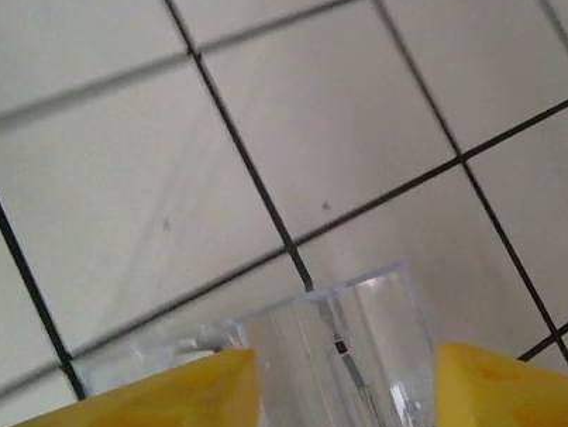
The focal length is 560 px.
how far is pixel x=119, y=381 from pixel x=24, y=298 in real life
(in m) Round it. 0.05m
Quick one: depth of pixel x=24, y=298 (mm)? 227mm
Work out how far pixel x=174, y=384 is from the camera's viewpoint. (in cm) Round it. 8cm
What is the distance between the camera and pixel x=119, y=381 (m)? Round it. 0.23m
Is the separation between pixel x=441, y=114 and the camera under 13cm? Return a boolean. false
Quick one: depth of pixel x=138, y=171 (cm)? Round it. 24cm
